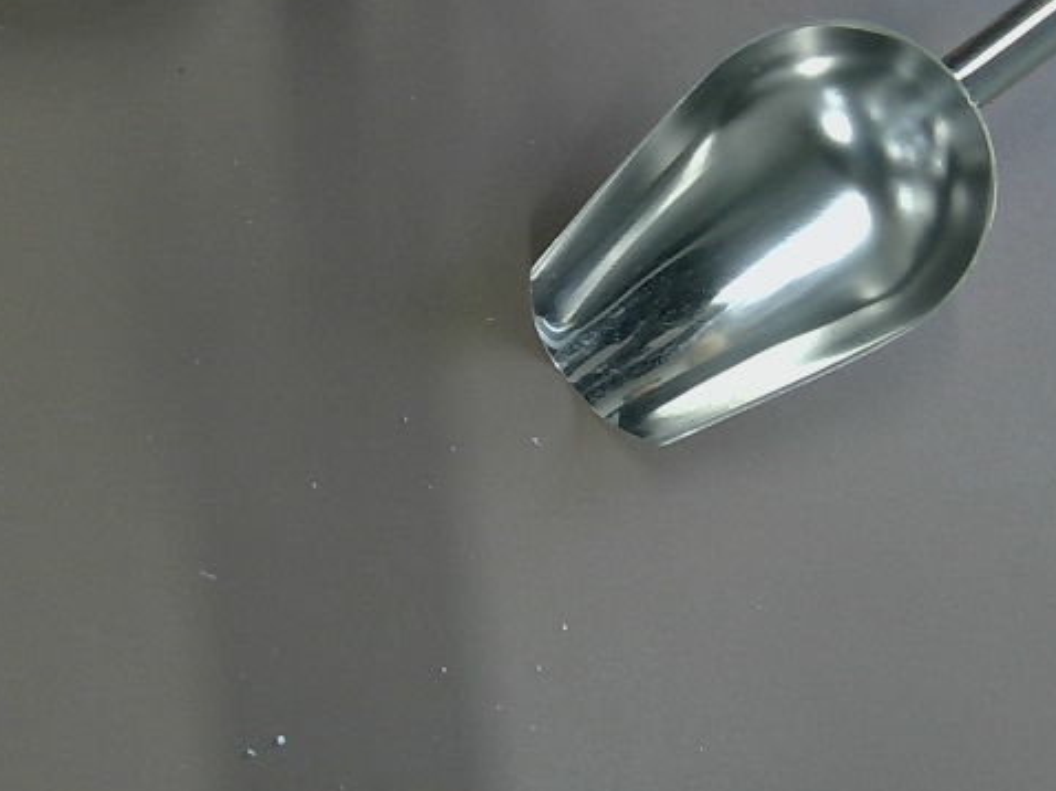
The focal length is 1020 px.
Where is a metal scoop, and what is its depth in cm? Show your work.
Pixel: (765, 250)
Edge pixels: (812, 25), (990, 222)
Span in the image = √((990 − 812)² + (222 − 25)²) = 266 px
Physical span ≈ 7.7 cm
Depth = focal length × physical span / span in the image = 1020 × 7.7 / 266 = 29.5 cm
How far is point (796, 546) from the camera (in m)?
0.339
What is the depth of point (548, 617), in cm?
34.1
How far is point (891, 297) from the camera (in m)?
0.307
